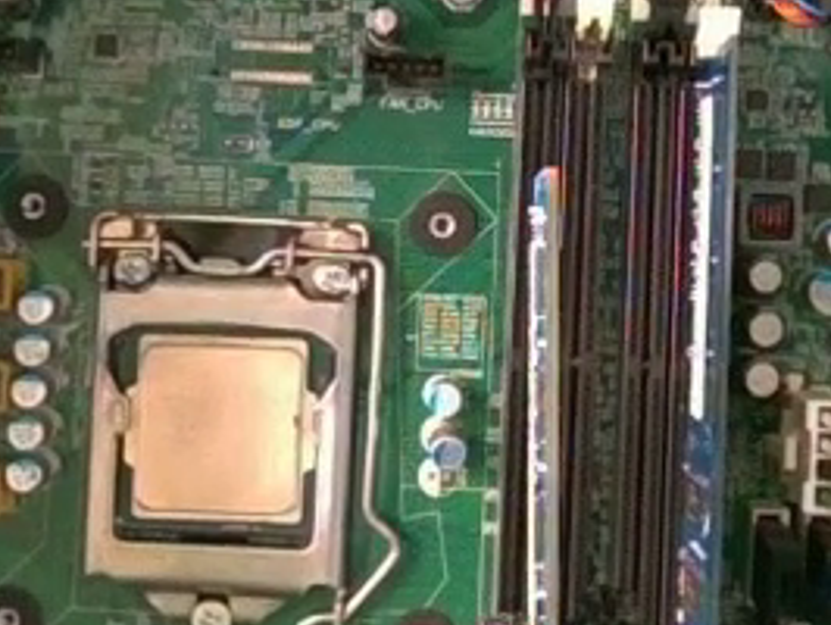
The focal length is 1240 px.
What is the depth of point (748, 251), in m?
0.222
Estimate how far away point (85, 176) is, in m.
0.229
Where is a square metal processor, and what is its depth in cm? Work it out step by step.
Pixel: (213, 439)
Edge pixels: (211, 521), (220, 340)
Size in the image = sqrt((220 - 211)^2 + (521 - 340)^2) = 181 px
Physical size: about 3.2 cm
Depth = focal length * physical size / size in the image = 1240 * 3.2 / 181 = 21.9 cm
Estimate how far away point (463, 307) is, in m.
0.227
